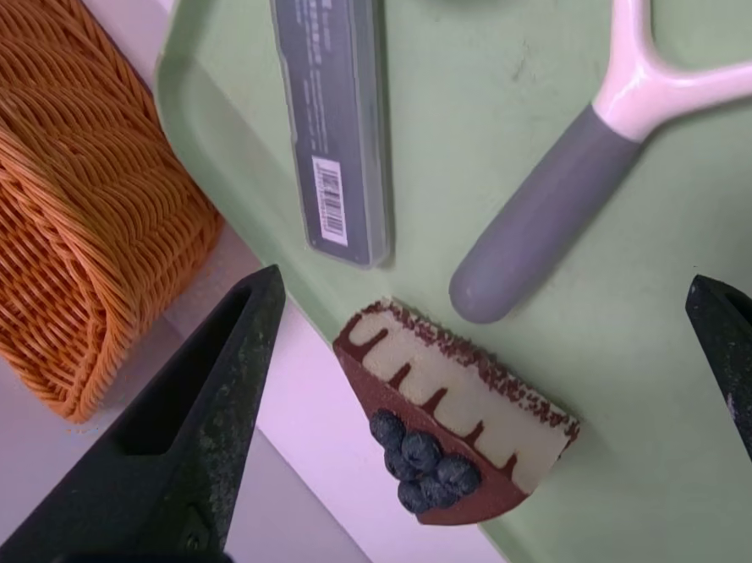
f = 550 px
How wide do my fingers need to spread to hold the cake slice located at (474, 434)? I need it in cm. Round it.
6 centimetres wide.
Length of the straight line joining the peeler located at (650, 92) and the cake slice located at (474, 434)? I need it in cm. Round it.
Approximately 12 centimetres.
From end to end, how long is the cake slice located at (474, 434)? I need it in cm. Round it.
Looks like 9 centimetres.
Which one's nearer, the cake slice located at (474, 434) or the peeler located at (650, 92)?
The peeler.
